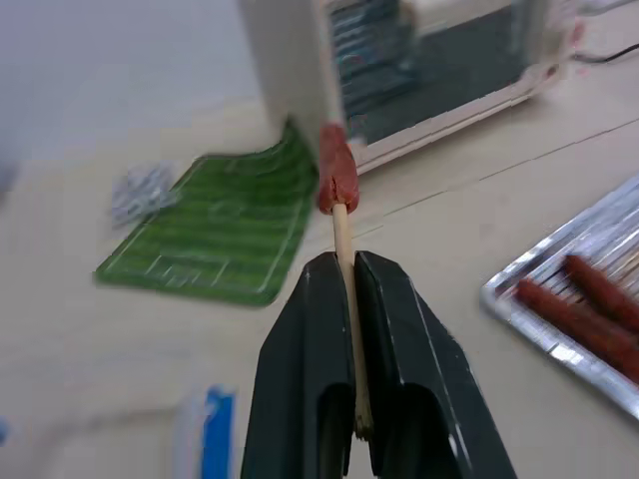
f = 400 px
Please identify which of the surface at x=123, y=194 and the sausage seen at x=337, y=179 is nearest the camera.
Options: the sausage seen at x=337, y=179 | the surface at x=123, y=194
the sausage seen at x=337, y=179

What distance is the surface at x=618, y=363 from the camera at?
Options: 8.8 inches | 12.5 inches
8.8 inches

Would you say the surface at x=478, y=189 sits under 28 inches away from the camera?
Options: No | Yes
Yes

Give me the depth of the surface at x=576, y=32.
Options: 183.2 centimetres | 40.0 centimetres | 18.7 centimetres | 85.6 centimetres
40.0 centimetres

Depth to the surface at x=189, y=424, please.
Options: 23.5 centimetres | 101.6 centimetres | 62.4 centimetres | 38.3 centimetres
23.5 centimetres

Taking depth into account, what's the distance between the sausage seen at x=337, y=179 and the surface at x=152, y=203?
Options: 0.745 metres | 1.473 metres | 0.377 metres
0.377 metres

